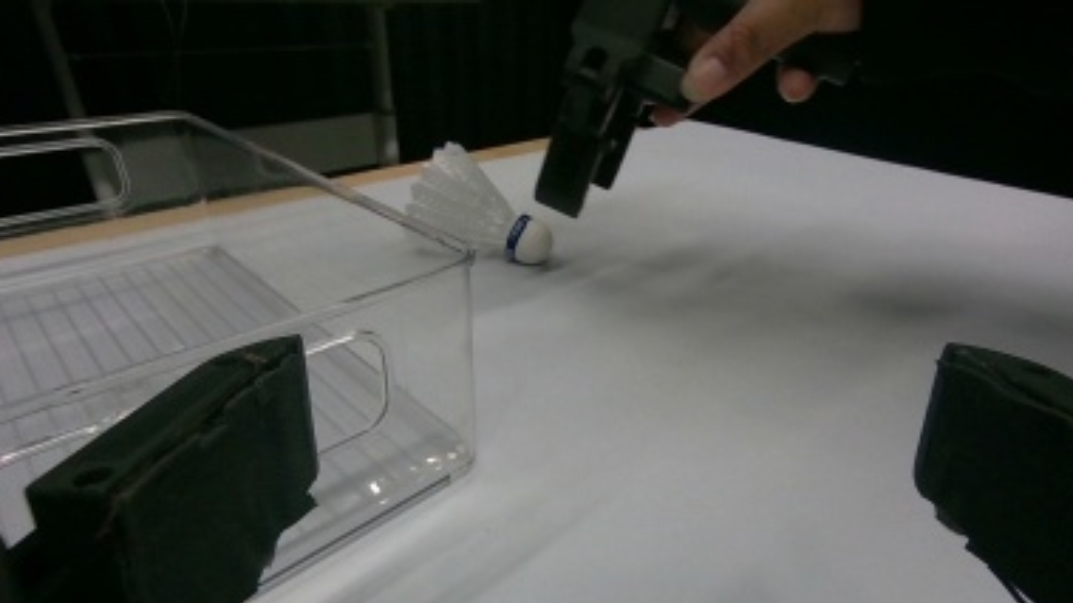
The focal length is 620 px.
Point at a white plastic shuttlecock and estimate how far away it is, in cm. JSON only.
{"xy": [460, 205], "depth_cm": 34.7}
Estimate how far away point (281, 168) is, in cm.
24.6
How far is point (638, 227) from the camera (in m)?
0.424
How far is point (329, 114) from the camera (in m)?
1.547
